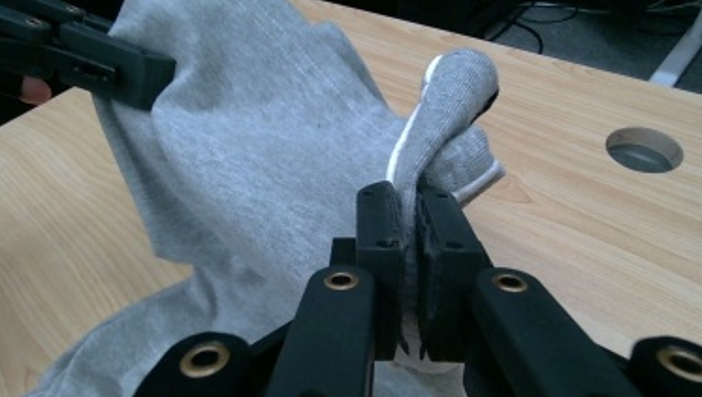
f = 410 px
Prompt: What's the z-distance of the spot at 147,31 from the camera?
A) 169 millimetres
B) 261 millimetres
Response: A

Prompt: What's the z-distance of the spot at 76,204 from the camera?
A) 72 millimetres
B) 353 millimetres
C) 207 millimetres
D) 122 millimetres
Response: B

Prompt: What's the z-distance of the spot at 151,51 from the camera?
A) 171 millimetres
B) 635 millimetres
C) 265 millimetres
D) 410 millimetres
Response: A

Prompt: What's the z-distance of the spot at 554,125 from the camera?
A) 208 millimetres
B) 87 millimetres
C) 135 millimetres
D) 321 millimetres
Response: D

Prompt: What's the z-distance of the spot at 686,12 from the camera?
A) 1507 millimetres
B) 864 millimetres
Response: A

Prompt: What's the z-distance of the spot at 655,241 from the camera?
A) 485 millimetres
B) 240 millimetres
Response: B

